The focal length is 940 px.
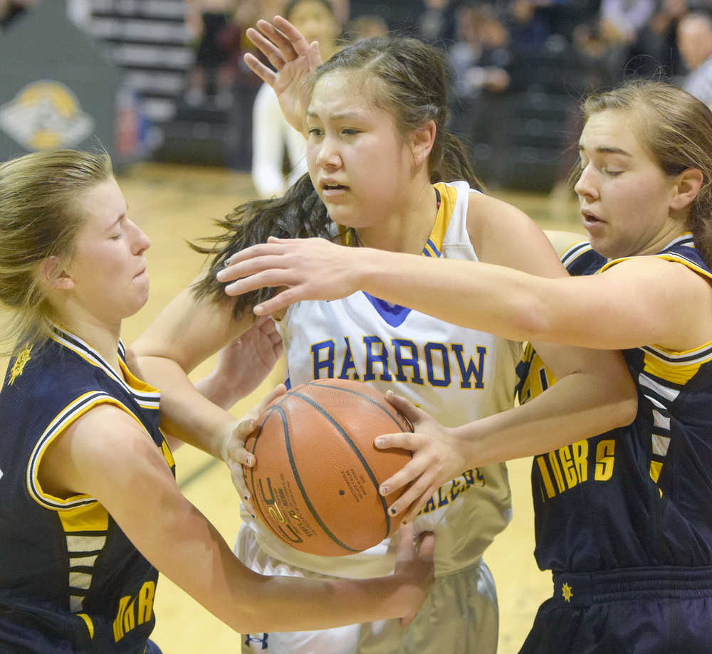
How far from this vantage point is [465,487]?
7.56 feet

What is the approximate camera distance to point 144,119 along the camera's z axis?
13938 mm

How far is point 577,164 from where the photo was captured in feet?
8.11

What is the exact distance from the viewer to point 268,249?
171 cm

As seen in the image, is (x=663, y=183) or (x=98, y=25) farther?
(x=98, y=25)

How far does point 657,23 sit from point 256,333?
37.5 ft

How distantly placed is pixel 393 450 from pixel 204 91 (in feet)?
43.4

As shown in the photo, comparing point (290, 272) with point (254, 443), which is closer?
point (290, 272)

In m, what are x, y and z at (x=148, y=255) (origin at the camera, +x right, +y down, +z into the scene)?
(-1.96, -0.67, 8.88)

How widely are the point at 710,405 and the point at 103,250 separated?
1.34 metres

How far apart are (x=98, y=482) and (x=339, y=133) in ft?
2.98

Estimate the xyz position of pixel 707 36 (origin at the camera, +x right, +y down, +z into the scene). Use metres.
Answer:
(2.95, -2.44, 7.89)

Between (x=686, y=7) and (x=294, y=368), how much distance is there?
1211cm

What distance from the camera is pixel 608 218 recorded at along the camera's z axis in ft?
7.13

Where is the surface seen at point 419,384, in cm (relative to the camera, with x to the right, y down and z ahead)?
(15, 13, 219)

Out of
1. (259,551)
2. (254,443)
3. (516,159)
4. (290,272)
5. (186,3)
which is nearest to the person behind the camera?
(290,272)

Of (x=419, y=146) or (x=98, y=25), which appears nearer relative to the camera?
(x=419, y=146)

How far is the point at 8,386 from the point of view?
2010 millimetres

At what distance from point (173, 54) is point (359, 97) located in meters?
14.7

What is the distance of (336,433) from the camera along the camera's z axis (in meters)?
1.91

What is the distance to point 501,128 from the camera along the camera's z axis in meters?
12.8

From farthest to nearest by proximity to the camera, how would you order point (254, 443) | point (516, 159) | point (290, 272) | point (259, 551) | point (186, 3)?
1. point (186, 3)
2. point (516, 159)
3. point (259, 551)
4. point (254, 443)
5. point (290, 272)

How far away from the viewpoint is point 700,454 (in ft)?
6.77
